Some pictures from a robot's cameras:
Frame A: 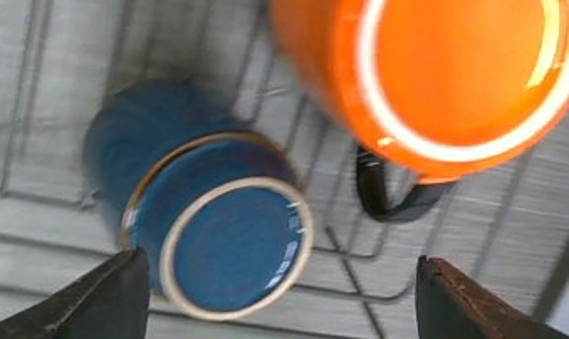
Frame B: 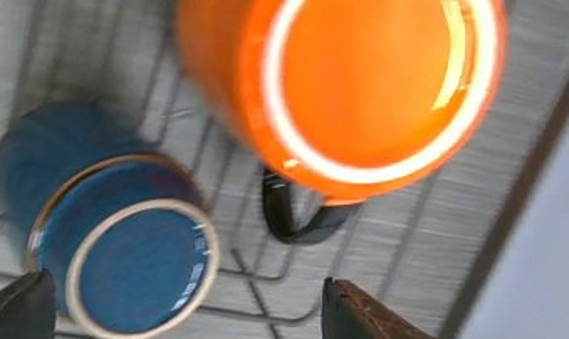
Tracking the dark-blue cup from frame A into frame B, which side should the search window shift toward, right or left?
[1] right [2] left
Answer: [2]
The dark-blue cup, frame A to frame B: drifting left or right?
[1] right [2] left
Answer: [2]
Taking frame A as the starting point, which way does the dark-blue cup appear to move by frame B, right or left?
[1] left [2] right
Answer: [1]
